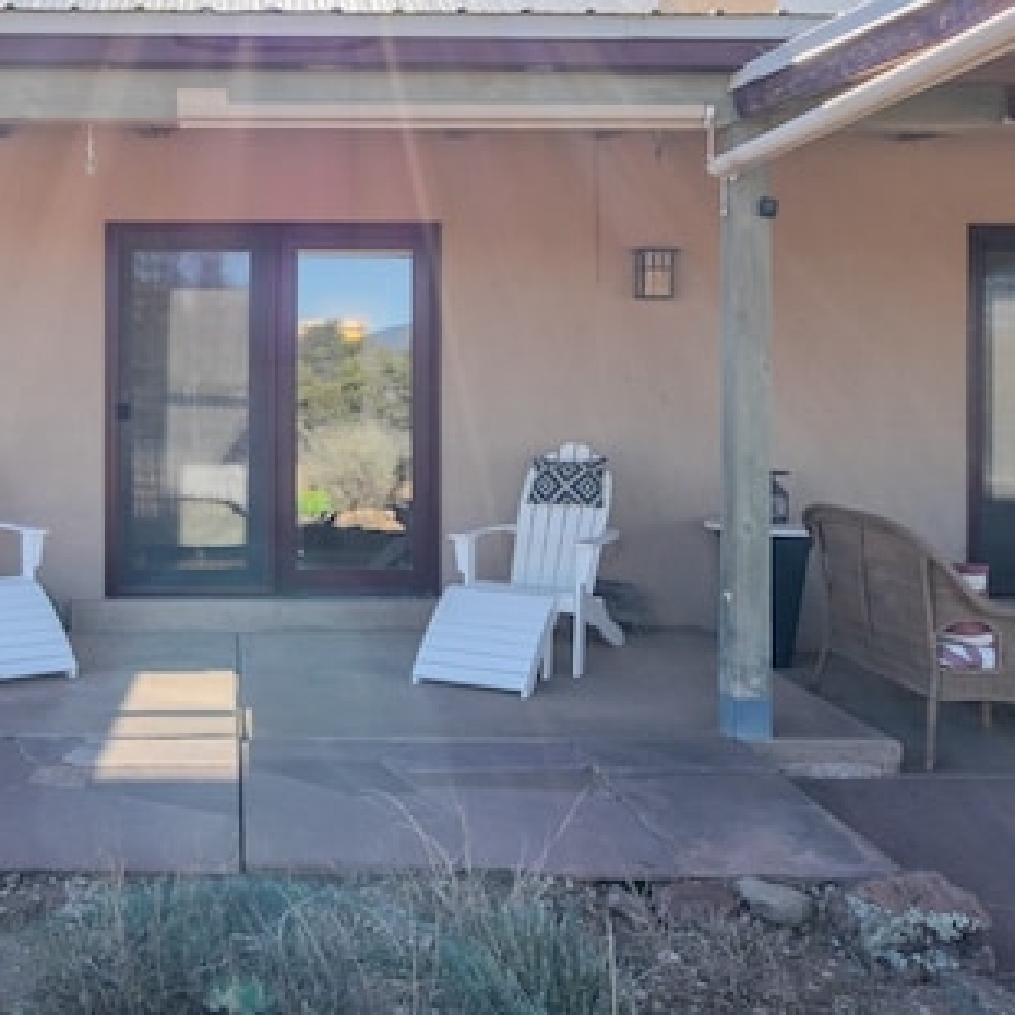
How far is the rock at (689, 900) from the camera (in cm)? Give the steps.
Opposite edges: (651, 903), (738, 903)
Real size: about 23.4 cm
Size in pixels = 738 - 651 = 87 px
Focal length: about 1370 px
Depth = focal length * real size / size in pixels = 1370 * 23.4 / 87 = 368.5 cm
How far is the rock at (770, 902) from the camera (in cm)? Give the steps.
Opposite edges: (735, 890), (815, 912)
Real size: about 22.2 cm
Size in pixels = sqrt((815 - 735)^2 + (912 - 890)^2) = 83 px
Depth = focal length * real size / size in pixels = 1370 * 22.2 / 83 = 366.4 cm
